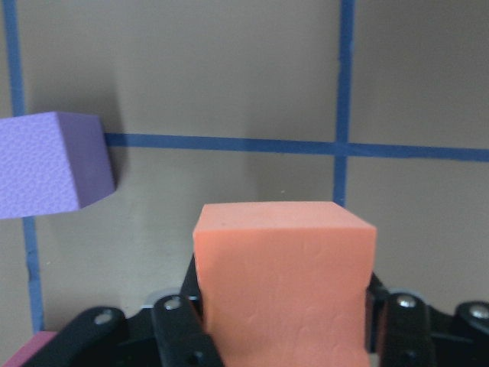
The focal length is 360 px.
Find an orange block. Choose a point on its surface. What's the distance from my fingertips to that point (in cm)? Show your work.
Where the fingertips would meet: pixel (276, 269), depth ~ 15.9 cm
Orange block: pixel (284, 267), depth ~ 11.9 cm
Forward = object depth - fingertip depth = 11.9 - 15.9 = -4.0 cm
Right of the fingertips ~ 0.0 cm
Down from the fingertips ~ -1.0 cm
Total distance = sqrt(forward**2 + right**2 + down**2) = sqrt((-4.0)**2 + 0.0**2 + (-1.0)**2) = 4.1 cm
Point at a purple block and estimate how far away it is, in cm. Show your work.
Pixel: (55, 166)
Edges: (47, 112), (58, 212)
Apparent size = sqrt((58 - 47)**2 + (212 - 112)**2) = 101 px
Physical size ~ 5.8 cm
Distance = focal length * physical size / apparent size = 360 * 5.8 / 101 = 20.7 cm
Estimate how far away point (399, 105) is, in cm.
26.3
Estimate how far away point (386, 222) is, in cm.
27.8
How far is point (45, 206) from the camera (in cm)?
21.1
